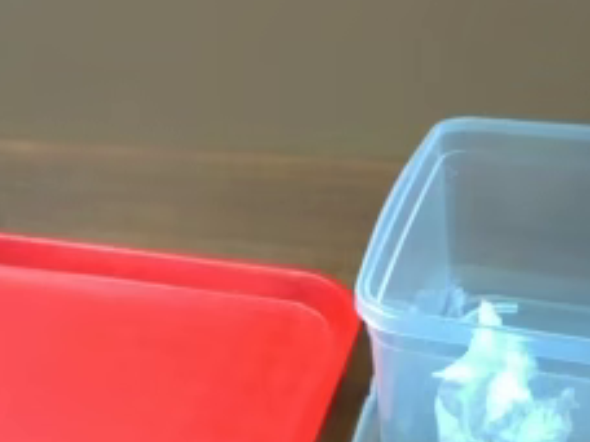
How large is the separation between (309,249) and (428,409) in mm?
231

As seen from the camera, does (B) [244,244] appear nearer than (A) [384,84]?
Yes

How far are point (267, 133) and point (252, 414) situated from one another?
30.8 centimetres

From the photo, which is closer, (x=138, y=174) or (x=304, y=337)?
(x=304, y=337)

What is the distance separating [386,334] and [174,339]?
189mm

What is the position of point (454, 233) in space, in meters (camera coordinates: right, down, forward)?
(0.085, 0.007, 0.440)

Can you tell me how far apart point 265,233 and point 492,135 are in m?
0.182

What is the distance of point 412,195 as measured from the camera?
1.186 ft

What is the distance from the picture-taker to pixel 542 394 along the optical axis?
0.271 m

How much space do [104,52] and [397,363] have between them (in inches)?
17.57

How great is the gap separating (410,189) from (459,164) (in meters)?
0.073

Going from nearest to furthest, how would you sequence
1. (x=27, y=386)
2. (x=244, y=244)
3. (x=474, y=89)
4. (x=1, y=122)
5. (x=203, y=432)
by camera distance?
(x=203, y=432), (x=27, y=386), (x=244, y=244), (x=474, y=89), (x=1, y=122)

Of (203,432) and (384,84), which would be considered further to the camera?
(384,84)

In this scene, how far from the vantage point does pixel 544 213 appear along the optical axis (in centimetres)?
42.3

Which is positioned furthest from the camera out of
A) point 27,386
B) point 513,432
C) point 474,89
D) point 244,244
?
point 474,89

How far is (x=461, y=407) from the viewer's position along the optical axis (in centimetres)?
29.0

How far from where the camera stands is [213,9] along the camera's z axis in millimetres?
616

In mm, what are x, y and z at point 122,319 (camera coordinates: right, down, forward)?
(-91, 52, 461)

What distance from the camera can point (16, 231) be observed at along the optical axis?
22.09 inches

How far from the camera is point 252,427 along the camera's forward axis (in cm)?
38.2

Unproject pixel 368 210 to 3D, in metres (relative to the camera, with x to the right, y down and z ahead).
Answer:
(0.050, -0.007, 0.560)

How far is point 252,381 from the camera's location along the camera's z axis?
16.10 inches

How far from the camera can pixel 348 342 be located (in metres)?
0.419
